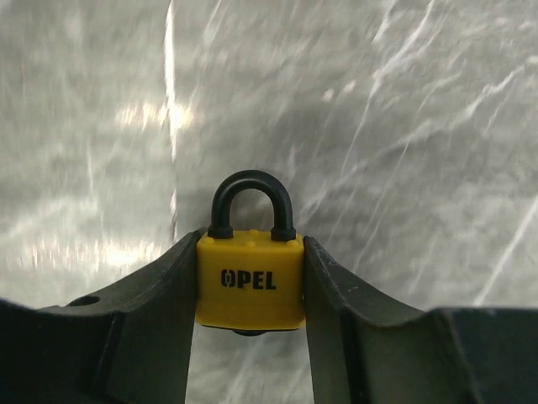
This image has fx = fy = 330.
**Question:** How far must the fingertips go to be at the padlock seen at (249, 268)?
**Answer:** approx. 0.9 in

